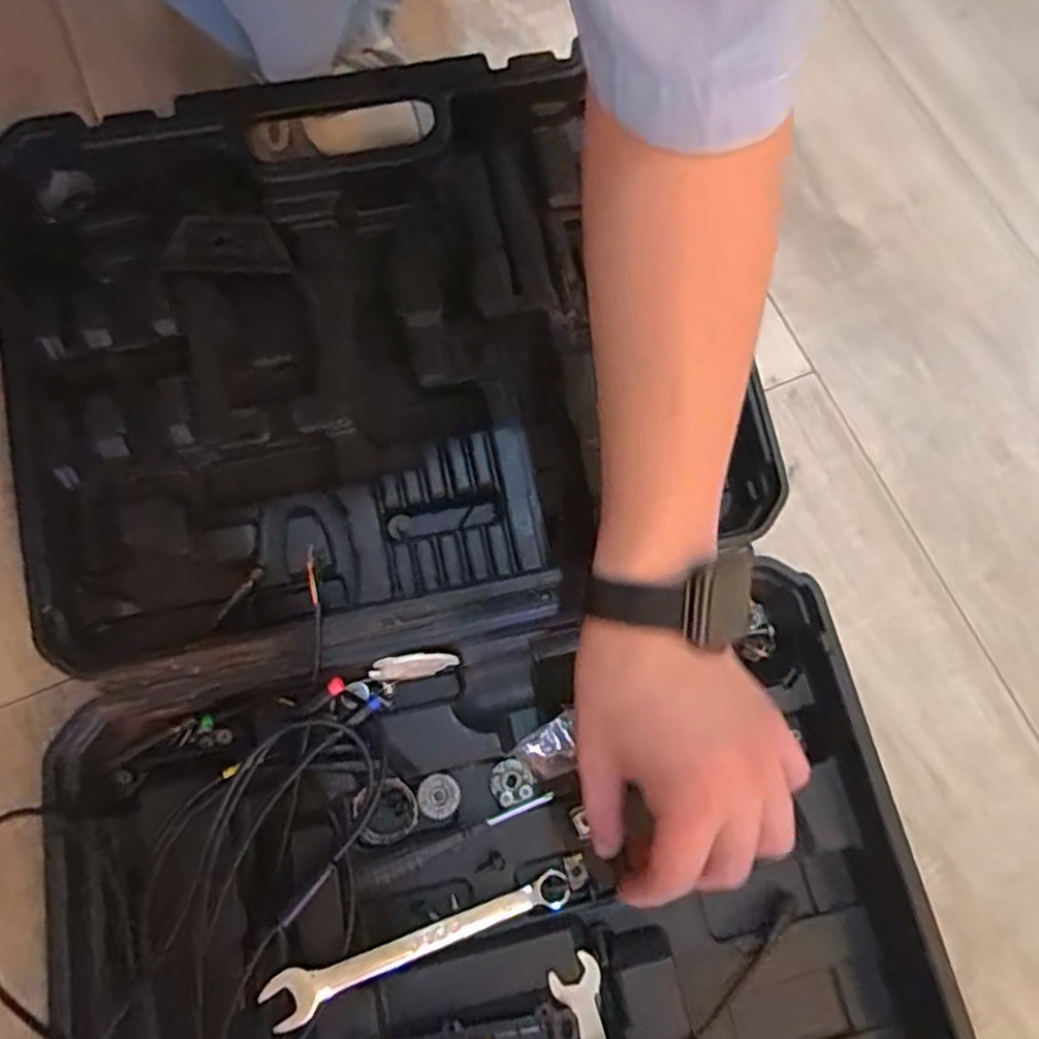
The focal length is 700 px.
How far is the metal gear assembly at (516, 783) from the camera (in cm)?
39.0
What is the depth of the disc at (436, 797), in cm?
38.8
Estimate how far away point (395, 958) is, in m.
0.347
